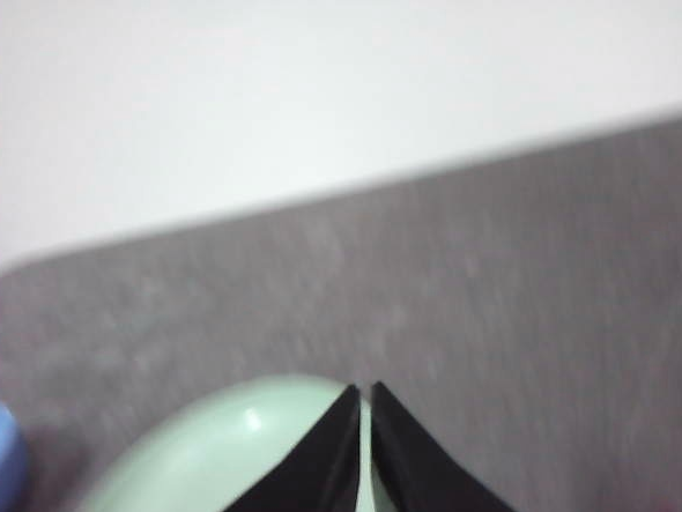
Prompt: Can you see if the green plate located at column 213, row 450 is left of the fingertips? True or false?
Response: True.

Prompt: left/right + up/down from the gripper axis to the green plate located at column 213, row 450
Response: Left by 105 mm, down by 174 mm.

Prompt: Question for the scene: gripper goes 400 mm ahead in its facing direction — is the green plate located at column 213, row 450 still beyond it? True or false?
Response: False.

